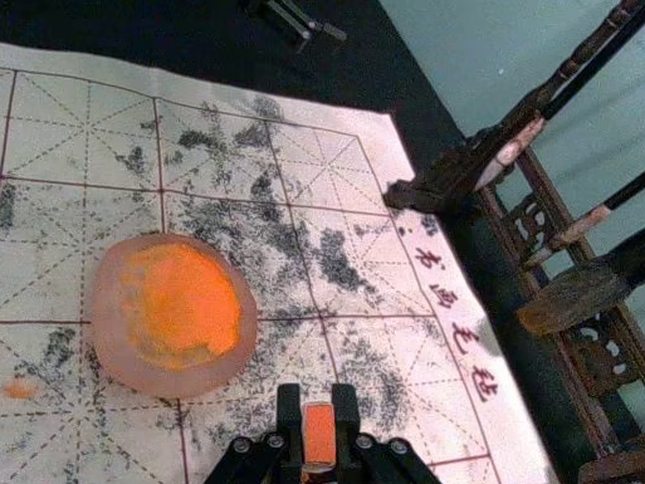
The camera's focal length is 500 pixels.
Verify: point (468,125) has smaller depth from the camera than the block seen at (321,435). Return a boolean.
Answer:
False
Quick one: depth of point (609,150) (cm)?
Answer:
45 cm
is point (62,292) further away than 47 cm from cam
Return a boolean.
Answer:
False
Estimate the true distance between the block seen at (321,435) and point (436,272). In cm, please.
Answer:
29 cm
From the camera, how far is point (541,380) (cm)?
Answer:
39 cm
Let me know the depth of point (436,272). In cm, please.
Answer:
42 cm
